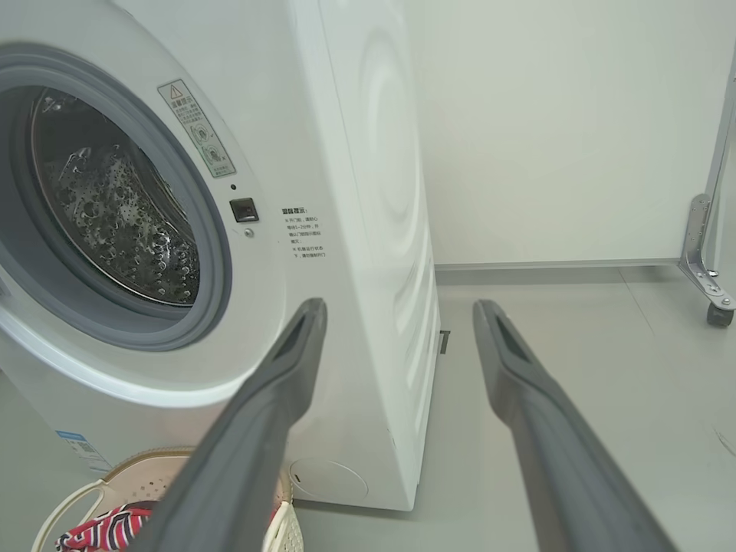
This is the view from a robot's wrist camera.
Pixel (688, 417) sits 54 cm from the camera.
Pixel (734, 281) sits 79 cm from the camera.
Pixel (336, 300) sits 32 cm from the camera.
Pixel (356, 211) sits 31 cm from the camera.
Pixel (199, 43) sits 24 cm from the camera.
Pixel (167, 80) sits 27 cm from the camera.
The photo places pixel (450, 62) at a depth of 70 cm.
